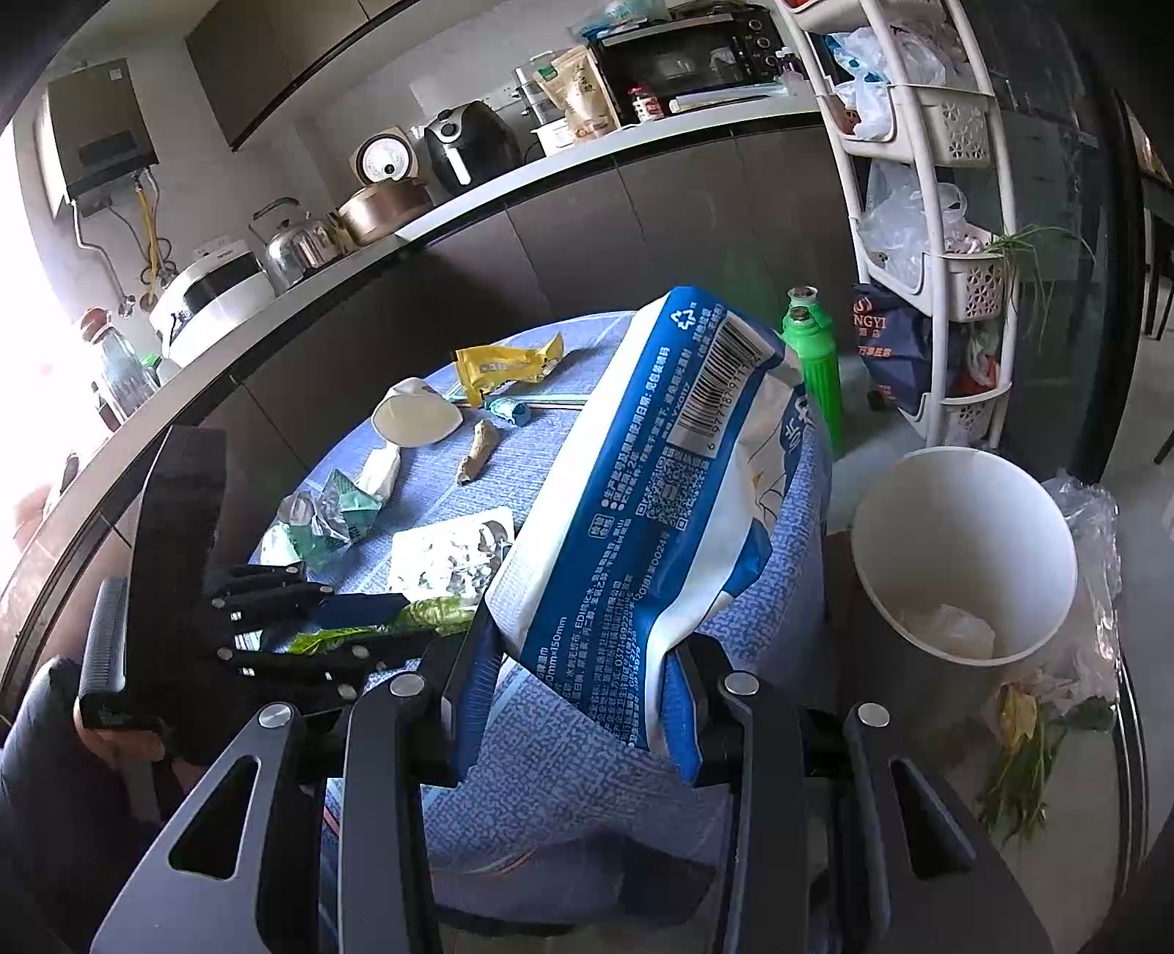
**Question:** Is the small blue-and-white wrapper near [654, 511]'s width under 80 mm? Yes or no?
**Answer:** yes

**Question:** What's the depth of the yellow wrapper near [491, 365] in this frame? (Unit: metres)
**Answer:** 0.388 m

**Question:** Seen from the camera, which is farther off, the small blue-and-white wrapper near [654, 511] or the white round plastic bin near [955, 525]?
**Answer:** the white round plastic bin

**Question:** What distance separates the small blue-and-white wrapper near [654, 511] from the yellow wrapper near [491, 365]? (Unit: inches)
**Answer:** 12.9 in

